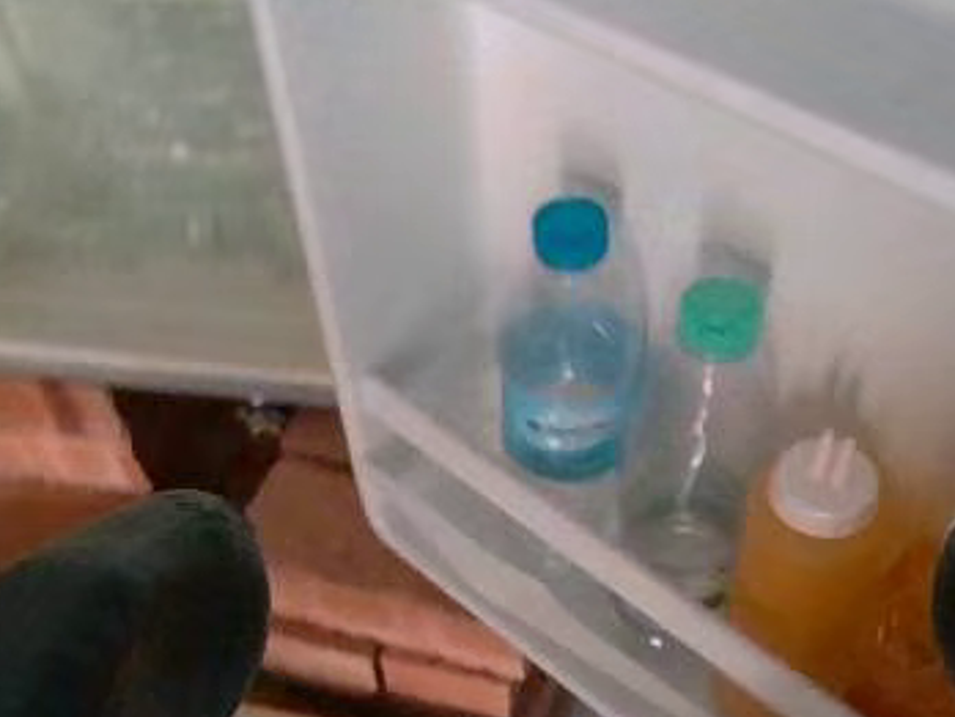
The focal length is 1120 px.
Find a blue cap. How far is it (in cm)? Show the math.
Location: (572, 240)
Edges: (533, 234), (607, 234)
Apparent span = 607 - 533 = 74 px
Actual span ≈ 2.8 cm
Distance = focal length * actual span / apparent span = 1120 * 2.8 / 74 = 42.4 cm
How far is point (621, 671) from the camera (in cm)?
51.6
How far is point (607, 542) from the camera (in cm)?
47.2
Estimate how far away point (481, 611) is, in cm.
55.8
